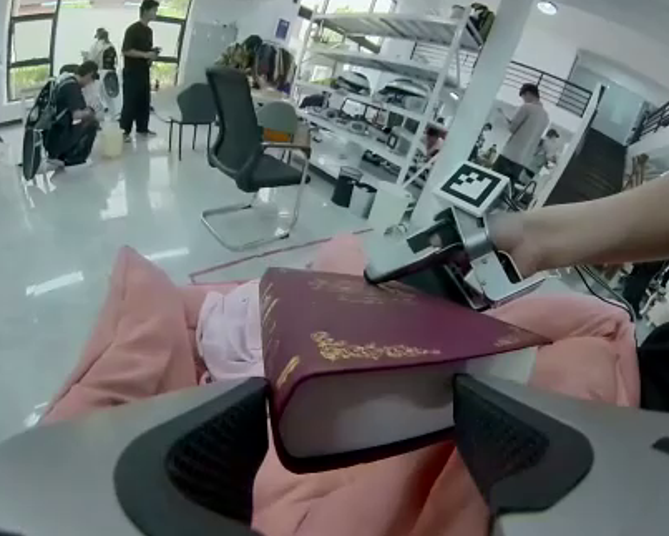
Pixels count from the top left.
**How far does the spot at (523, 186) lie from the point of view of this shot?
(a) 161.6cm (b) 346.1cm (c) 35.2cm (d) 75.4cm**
b

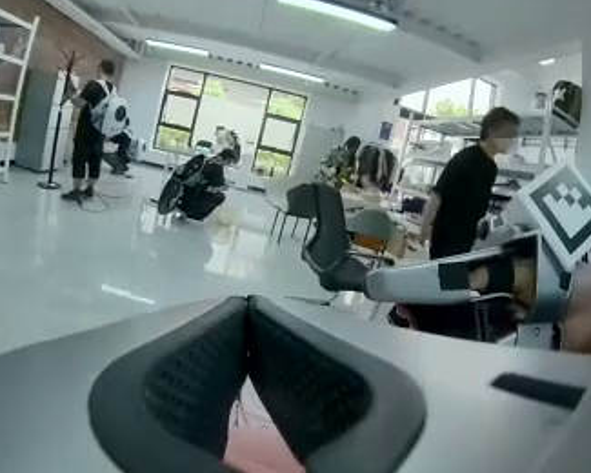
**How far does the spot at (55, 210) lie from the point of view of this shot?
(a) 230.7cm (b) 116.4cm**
a

